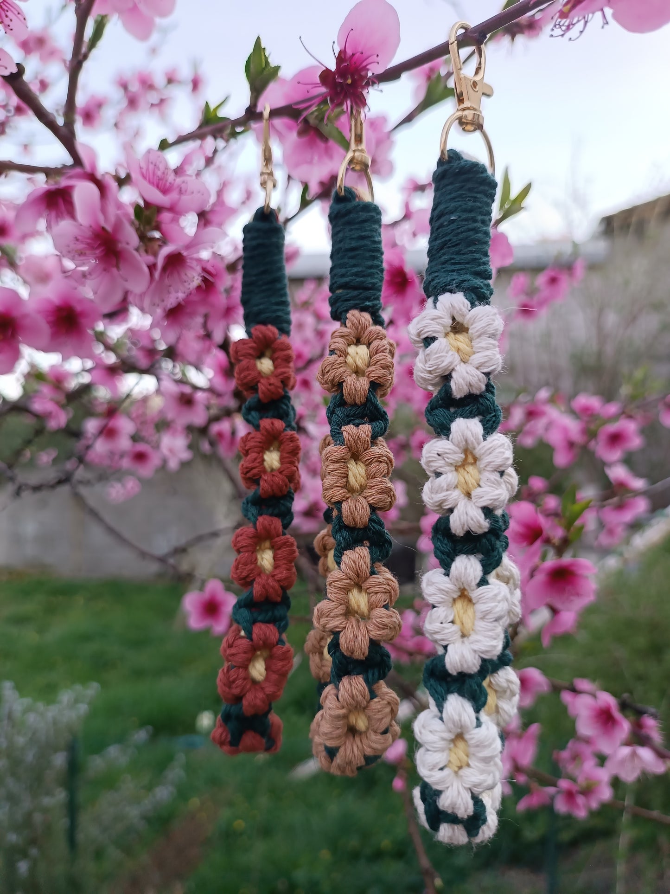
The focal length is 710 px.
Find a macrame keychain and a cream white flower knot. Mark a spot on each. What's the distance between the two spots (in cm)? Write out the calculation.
Macrame keychain: at (465, 497), depth ≈ 16.4 cm
Cream white flower knot: at (457, 754), depth ≈ 15.5 cm
Difference across the image ≈ 5.5 cm
Depth difference = 16.4 − 15.5 = 0.9 cm
Straight-line distance = √(difference across the image² + depth difference²) = √(5.5² + 0.9²) = 5.6 cm
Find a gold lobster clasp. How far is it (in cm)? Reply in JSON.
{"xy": [468, 95], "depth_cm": 16.9}
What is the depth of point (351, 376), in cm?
17.5
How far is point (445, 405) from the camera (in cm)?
17.0
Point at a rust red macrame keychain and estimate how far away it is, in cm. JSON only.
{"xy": [265, 485], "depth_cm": 19.4}
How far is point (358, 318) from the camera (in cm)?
17.9
